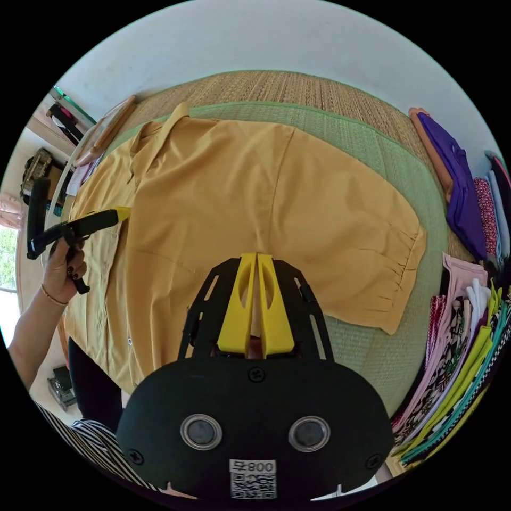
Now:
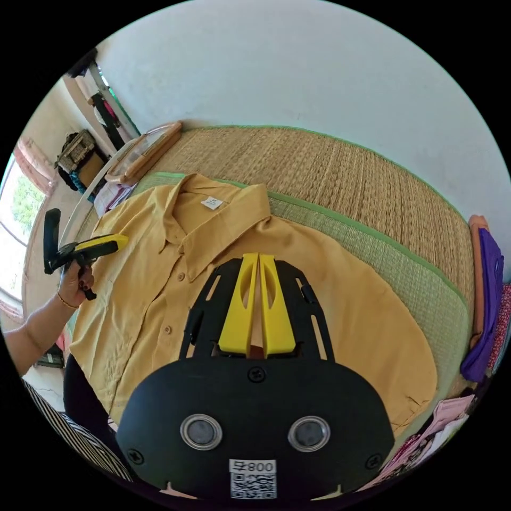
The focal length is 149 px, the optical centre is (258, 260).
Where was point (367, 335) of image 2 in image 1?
[308, 155]
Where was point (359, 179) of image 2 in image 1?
[281, 85]
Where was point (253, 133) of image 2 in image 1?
[197, 83]
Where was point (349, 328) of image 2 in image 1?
[289, 151]
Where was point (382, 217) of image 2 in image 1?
[302, 99]
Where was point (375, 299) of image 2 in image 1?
[306, 135]
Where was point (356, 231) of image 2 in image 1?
[280, 106]
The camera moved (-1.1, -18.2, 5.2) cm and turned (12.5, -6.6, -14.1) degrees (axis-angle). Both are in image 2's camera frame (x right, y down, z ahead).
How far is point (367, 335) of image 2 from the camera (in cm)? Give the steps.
In image 1: (308, 155)
Lens distortion: too large to triangulate
Depth by eye ≈ 14.3 cm
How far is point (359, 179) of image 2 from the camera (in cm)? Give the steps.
In image 1: (281, 85)
Lens distortion: too large to triangulate
Depth by eye ≈ 21.0 cm
